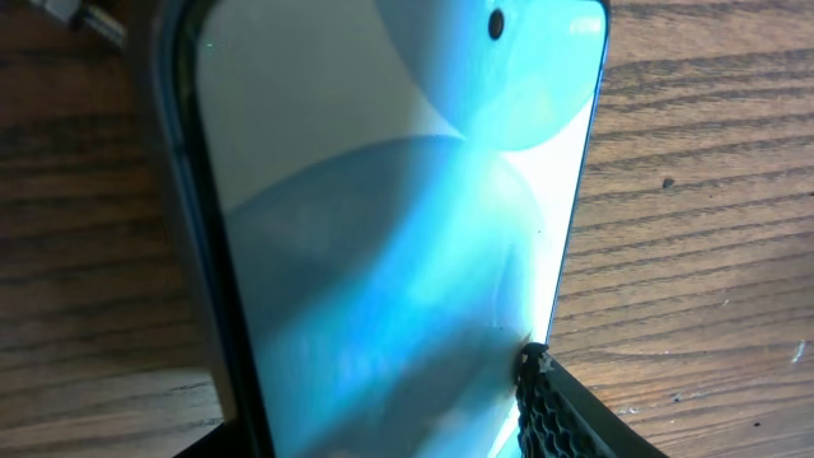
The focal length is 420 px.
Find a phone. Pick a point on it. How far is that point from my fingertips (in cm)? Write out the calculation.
Where the fingertips would meet: pixel (404, 376), depth ≈ 9.5 cm
Phone: pixel (374, 122), depth ≈ 6.5 cm
Ahead = object depth - fingertip depth = 6.5 - 9.5 = -3.0 cm
Right of the fingertips ≈ -0.4 cm
Down from the fingertips ≈ -5.1 cm
Total distance = √(ahead² + right² + down²) = √((-3.0)² + (-0.4)² + (-5.1)²) = 5.9 cm
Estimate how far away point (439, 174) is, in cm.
7.2
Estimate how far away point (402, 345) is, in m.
0.085
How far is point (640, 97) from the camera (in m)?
0.089
